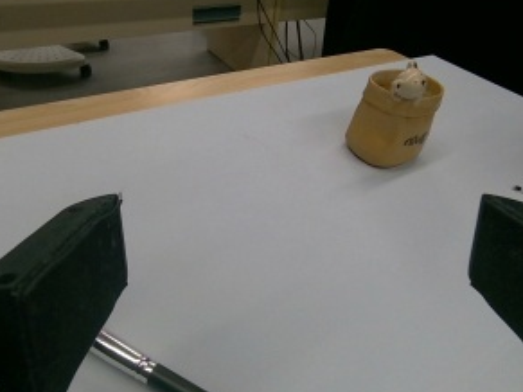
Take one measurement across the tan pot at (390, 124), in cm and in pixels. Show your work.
True size ≈ 7.3 cm
Edge pixels: (360, 103), (428, 132)
Size in pixels = √((428 − 360)² + (132 − 103)²) = 74 px
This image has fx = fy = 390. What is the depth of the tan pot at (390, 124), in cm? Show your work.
Distance = focal length × true size / size in pixels = 390 × 7.3 / 74 = 38.5 cm
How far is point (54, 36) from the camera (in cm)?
131.0
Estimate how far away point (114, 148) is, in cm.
38.3
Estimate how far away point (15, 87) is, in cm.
168.3
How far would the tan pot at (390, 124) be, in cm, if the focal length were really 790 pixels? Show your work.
Distance = focal length × true size / size in pixels = 790 × 7.3 / 74 = 77.9 cm
